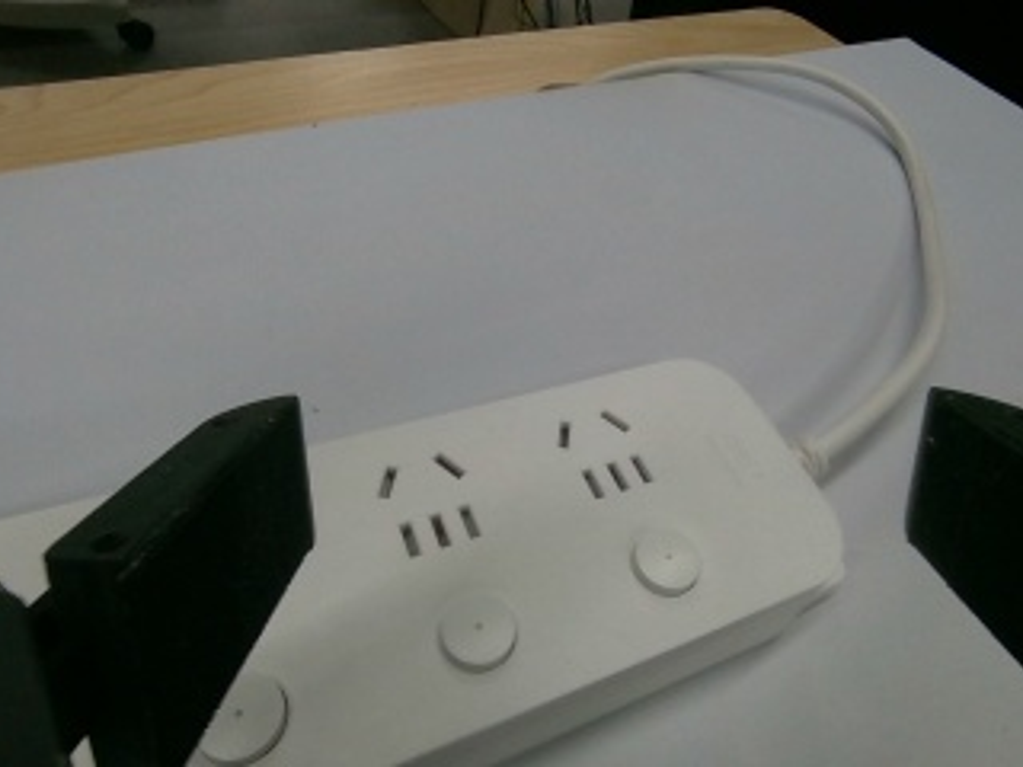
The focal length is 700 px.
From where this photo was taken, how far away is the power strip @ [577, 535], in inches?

Close to 5.8 inches.

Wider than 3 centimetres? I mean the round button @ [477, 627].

no

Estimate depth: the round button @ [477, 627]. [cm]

12.9 centimetres or so.

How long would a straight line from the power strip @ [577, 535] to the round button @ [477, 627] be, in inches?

It's about 1.2 inches.

